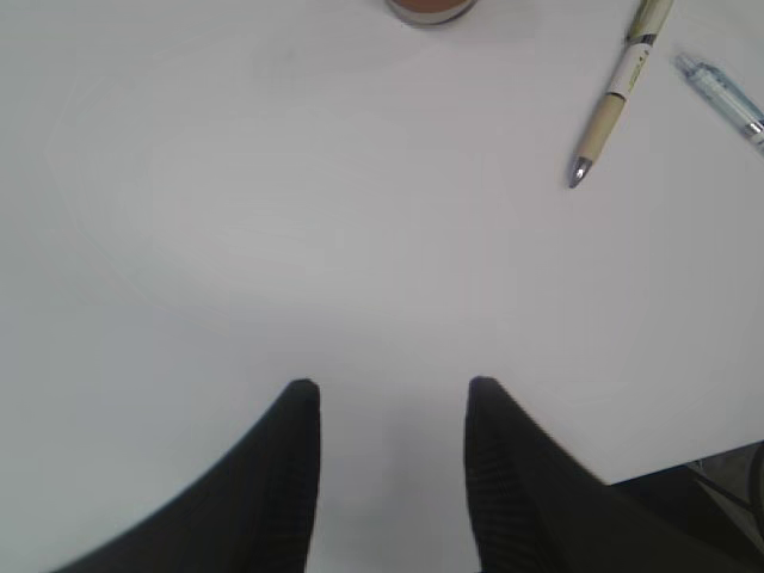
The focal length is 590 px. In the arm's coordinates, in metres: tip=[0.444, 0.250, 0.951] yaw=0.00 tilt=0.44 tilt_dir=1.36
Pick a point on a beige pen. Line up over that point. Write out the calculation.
Beige pen: at (601, 122)
Where the gripper would land: (354, 347)
Error right in the image ≈ 0.131 m
Error up in the image ≈ 0.121 m
Image right, in the arm's axes = (cos(yaw), sin(yaw)) = (cos(0.00), sin(0.00)) = (1.000, 0.000)
Image up, in the arm's axes = (-sin(yaw), cos(yaw)) = (0.000, 1.000)
Move = error right × image right + error up × image up = 0.131 × (1.000, 0.000) + 0.121 × (0.000, 1.000) = (0.131, 0.121) m
Target = tip + move = (0.444, 0.250) + (0.131, 0.121) = (0.575, 0.371) m
Distance to move = √(0.131² + 0.121²) = 0.178 m
Lined up before the move (within 0.02 m)? 0.178 ≥ 0.02, so no
